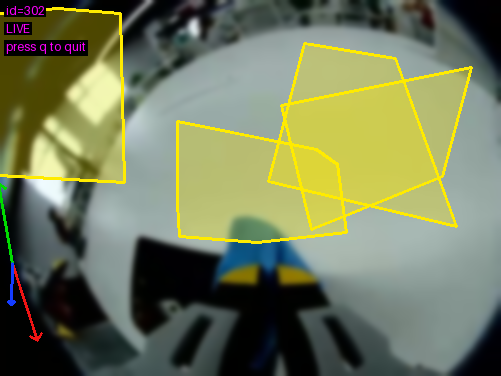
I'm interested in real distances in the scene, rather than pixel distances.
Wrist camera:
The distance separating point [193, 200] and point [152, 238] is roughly 0.090 m.
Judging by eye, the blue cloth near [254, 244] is 0.123 m from the camera.
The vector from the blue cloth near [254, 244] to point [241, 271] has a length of 0.030 m.
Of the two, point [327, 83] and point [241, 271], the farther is point [327, 83].
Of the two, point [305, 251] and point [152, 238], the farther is point [152, 238].
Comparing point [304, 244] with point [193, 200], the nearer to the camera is point [304, 244].
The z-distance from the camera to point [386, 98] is 0.167 m.
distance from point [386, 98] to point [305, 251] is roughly 0.255 m
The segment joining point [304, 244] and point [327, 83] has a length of 0.251 m.
